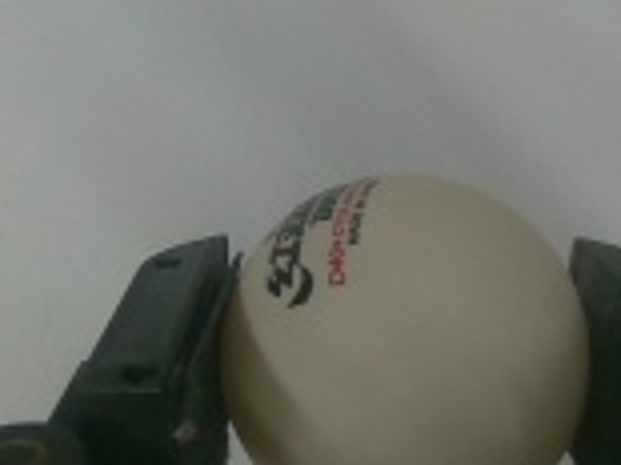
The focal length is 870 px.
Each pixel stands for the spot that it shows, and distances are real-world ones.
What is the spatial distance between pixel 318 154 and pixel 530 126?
57 millimetres

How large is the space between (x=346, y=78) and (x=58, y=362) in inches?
4.07

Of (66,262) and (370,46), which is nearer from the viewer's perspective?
(66,262)

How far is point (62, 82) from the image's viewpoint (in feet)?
0.741

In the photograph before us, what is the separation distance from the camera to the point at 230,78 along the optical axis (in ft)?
0.753

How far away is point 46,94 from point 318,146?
7.1 centimetres

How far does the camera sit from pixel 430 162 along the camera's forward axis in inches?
8.98

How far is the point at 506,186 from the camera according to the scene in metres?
0.228

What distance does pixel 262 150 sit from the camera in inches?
8.88

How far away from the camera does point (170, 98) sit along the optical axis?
227 mm

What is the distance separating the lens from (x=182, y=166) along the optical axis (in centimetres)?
22.3

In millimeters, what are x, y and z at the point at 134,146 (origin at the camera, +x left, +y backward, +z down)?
(45, -223, -22)

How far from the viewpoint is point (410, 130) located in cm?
23.0

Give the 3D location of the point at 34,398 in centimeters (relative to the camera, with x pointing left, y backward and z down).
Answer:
(6.6, -20.6, 4.0)

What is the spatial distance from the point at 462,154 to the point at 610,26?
5.8cm

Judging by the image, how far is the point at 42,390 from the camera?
0.677 ft

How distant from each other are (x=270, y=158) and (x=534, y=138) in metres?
0.070

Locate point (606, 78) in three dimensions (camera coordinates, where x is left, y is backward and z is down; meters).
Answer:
(-0.081, -0.238, -0.042)

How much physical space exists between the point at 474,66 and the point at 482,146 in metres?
0.023
